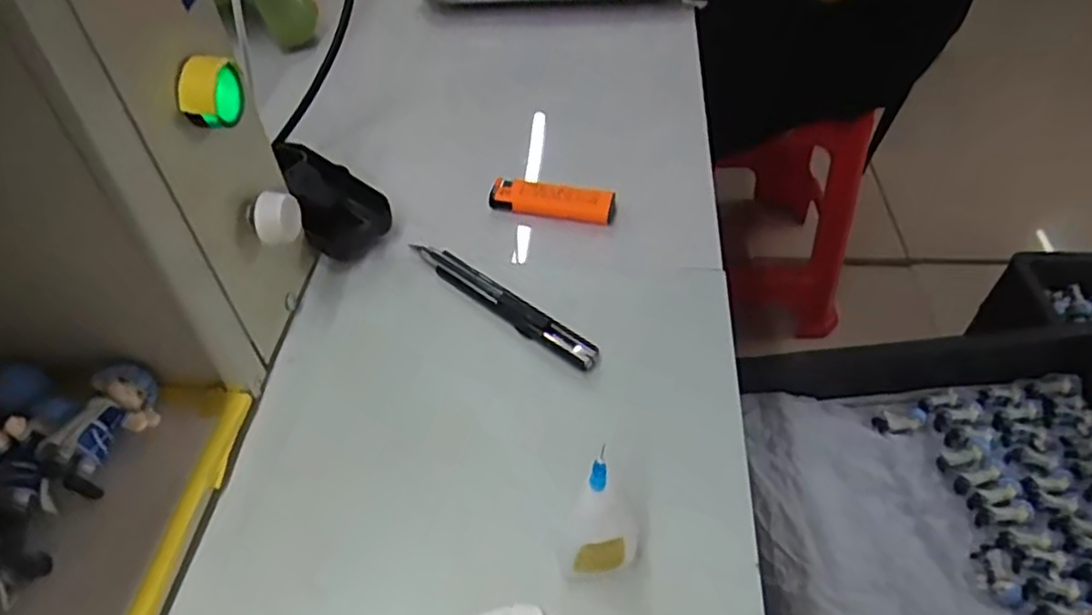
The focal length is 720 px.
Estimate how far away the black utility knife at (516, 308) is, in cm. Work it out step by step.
Edges: (409, 245), (597, 364)
Real span across the line of sight: about 12.9 cm
Span in pixels = sqrt((597 - 409)^2 + (364 - 245)^2) = 222 px
Distance = focal length * real span / span in pixels = 720 * 12.9 / 222 = 41.8 cm
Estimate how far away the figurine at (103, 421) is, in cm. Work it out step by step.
Edges: (148, 370), (61, 481)
Real span across the line of sight: about 6.7 cm
Span in pixels = sqrt((148 - 61)^2 + (481 - 370)^2) = 141 px
Distance = focal length * real span / span in pixels = 720 * 6.7 / 141 = 34.2 cm
